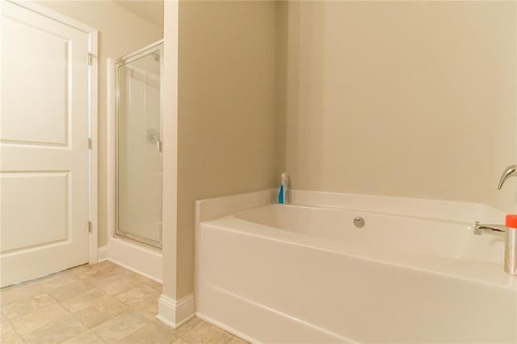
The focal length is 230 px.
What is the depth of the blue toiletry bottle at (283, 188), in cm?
174.6
